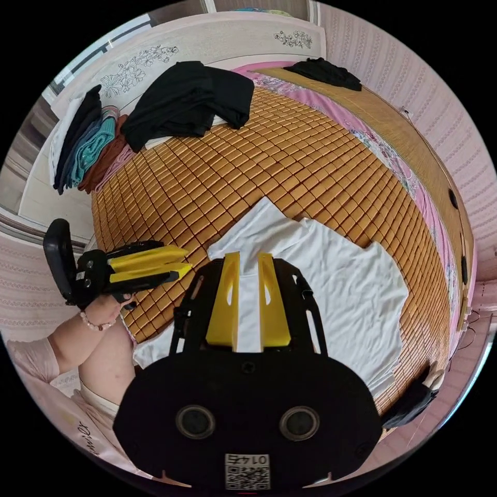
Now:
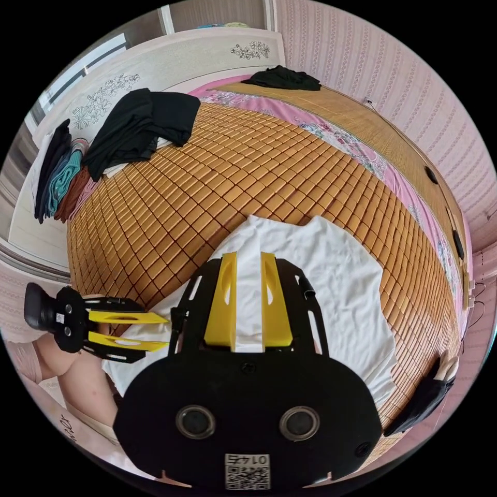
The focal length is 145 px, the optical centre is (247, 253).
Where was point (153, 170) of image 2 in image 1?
[206, 148]
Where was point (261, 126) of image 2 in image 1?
[317, 124]
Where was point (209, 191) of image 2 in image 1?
[276, 184]
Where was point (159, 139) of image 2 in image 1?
[215, 117]
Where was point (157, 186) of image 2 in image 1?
[215, 167]
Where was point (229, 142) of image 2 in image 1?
[287, 134]
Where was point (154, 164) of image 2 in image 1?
[207, 142]
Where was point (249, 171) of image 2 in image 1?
[312, 171]
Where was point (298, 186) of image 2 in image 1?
[352, 194]
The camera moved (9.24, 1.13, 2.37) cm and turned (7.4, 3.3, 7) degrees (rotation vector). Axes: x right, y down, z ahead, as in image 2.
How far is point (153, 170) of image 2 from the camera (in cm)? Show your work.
In image 1: (206, 148)
Lens distortion: too large to triangulate
Depth by eye: about 27.6 cm
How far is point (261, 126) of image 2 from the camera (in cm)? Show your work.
In image 1: (317, 124)
Lens distortion: too large to triangulate
Depth by eye: about 30.6 cm
